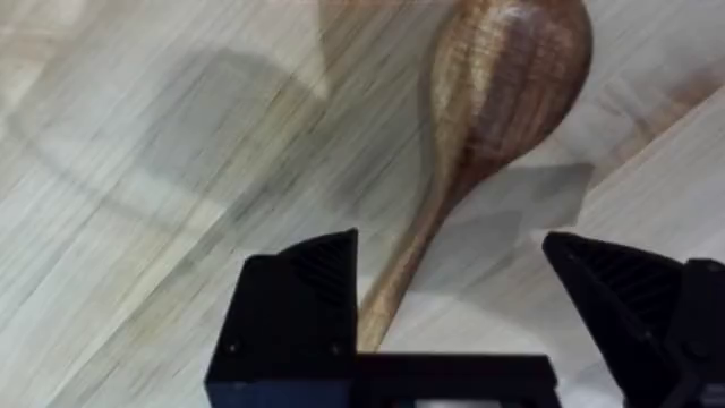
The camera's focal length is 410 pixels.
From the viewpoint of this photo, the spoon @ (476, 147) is 188mm away.
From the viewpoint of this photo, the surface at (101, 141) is 181mm away.
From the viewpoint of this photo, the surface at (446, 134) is 185mm away.
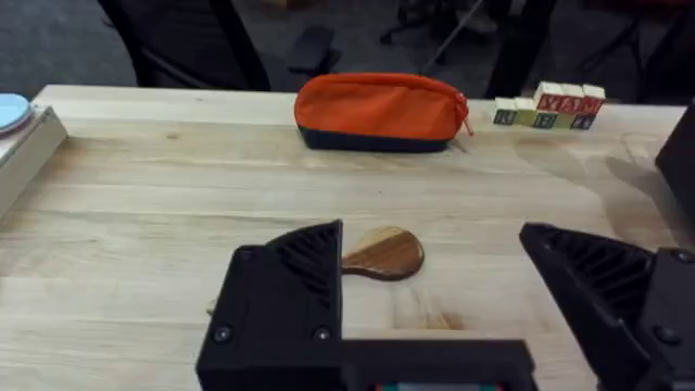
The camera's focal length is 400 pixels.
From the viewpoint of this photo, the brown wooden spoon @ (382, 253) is 440mm away.
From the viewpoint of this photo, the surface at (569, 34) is 2795mm away.
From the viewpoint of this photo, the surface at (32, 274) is 427mm away.
